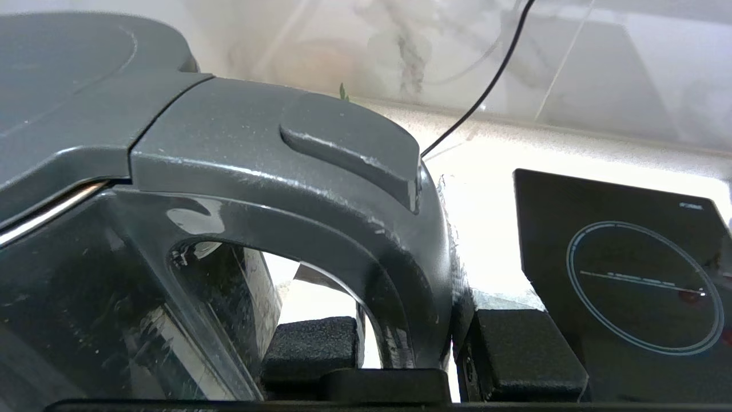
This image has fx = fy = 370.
(1) Tell me the distance from the viewpoint to the point at (612,50).
Solution: 0.50 m
(2) camera to the point at (656,46) distance pls
Solution: 0.49 m
(3) Tell me by how much the point at (469,157) is farther from the camera than the point at (596,336).
Solution: 0.18 m
(4) how far between the point at (516,170) and the point at (228,22)
Solution: 0.49 m
(5) How far is the point at (228,22) from where the picture was taken?
Solution: 0.54 m
